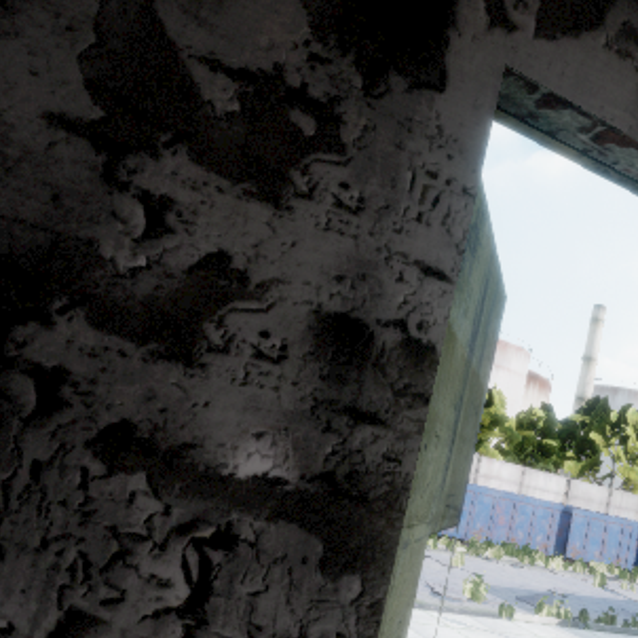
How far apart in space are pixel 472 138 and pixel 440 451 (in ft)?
5.87

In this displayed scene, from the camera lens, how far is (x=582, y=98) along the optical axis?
8.18ft

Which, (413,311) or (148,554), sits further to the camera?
(413,311)

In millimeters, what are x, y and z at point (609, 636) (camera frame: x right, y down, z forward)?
(6099, 6648, 13146)

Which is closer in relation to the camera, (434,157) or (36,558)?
(36,558)

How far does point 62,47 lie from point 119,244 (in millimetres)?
520

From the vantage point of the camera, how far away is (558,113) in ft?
8.44

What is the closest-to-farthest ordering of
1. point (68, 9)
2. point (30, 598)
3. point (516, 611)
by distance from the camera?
point (30, 598)
point (68, 9)
point (516, 611)

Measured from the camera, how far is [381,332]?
6.98 feet

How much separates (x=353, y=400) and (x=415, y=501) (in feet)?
4.02

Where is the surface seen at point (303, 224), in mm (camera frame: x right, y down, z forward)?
(-31, -279, 2069)

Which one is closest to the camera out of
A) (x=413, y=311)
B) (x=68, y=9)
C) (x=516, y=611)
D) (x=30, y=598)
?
(x=30, y=598)

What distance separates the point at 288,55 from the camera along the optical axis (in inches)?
82.7

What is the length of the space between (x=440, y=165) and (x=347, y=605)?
143 centimetres

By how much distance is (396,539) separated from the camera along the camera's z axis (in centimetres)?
208

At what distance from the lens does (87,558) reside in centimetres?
180

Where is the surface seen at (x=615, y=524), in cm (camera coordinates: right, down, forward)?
(1290, 891, 2734)

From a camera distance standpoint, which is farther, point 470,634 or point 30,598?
point 470,634

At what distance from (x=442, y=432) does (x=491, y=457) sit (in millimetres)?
34486

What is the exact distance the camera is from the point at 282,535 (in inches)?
77.4

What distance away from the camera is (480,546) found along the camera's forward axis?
76.4 ft

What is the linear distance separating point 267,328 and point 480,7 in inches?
54.3

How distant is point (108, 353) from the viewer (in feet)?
6.10
